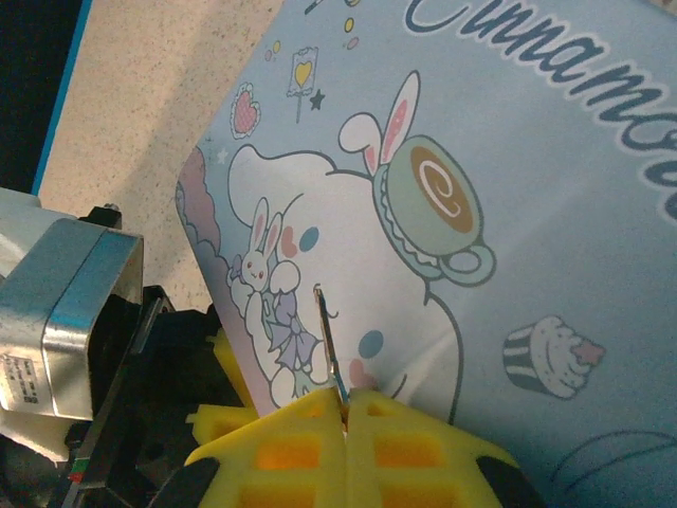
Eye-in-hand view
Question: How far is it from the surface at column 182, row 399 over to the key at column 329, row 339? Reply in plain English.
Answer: Best guess: 10 cm.

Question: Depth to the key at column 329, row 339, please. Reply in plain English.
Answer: 10 cm from the camera.

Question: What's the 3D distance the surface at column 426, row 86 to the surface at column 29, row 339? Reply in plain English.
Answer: 11 cm

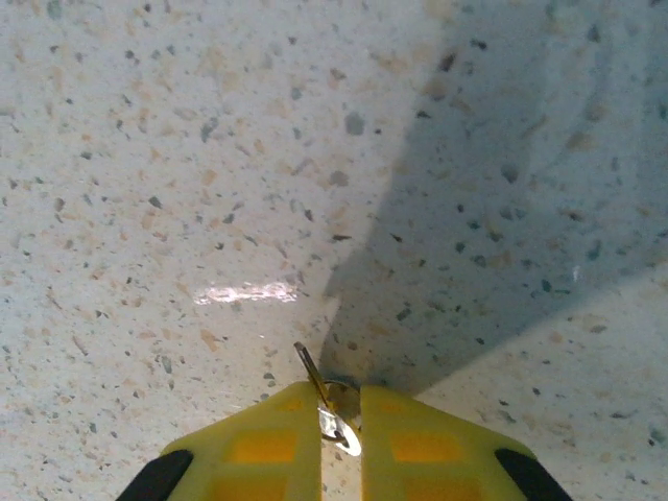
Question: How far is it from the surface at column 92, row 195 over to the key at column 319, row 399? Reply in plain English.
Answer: Best guess: 7 cm.

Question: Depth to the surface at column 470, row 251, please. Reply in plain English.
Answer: 8 cm from the camera.

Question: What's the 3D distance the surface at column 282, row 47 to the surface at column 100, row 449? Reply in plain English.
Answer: 13 cm

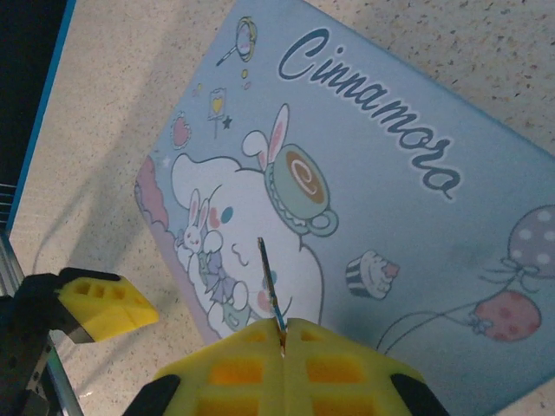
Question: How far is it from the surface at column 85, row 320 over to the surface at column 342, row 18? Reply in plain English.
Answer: Best guess: 26 cm.

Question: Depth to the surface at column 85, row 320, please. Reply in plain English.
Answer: 23 cm from the camera.

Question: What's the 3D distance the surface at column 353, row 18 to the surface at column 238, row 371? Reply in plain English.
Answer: 21 cm

